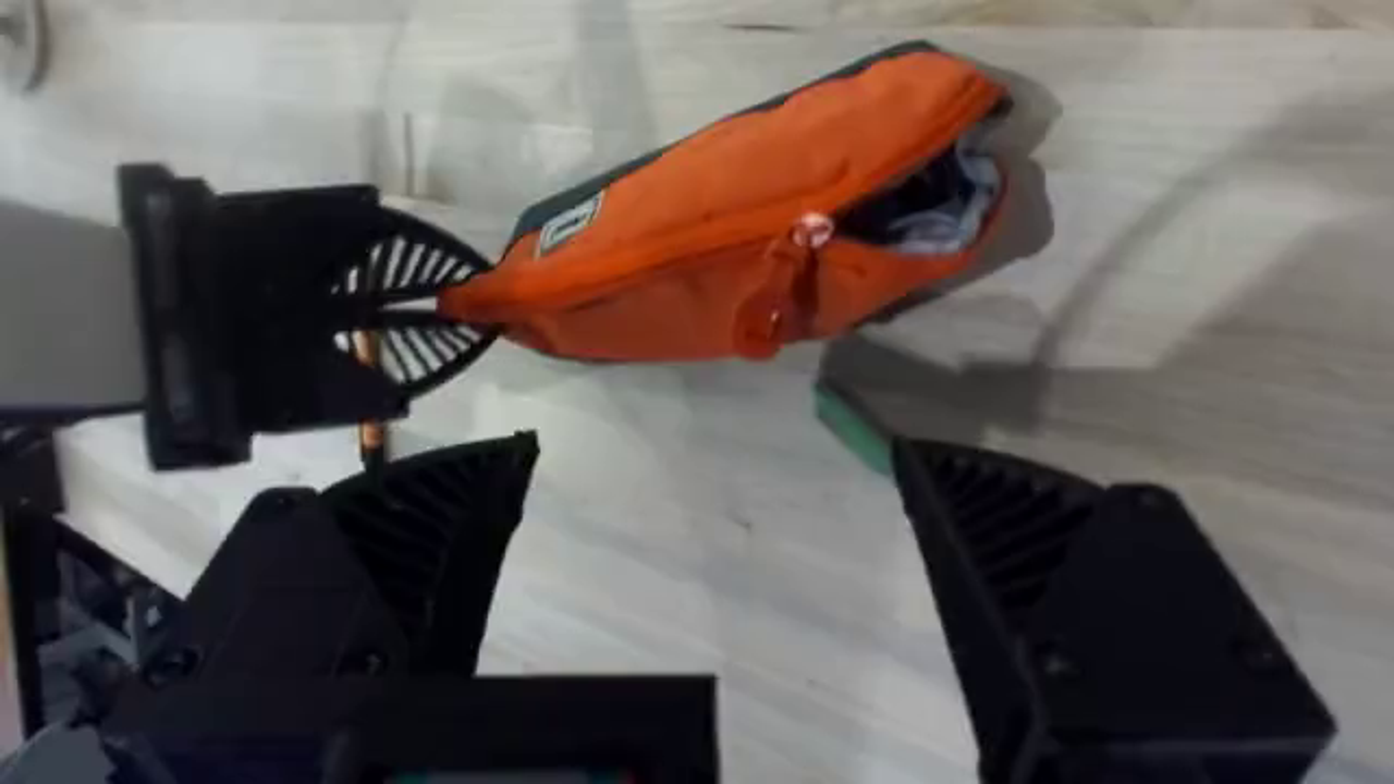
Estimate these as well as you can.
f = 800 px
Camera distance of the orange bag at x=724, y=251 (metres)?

0.252 m

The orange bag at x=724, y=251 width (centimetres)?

8.0 cm

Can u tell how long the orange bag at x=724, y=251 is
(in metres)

0.192 m

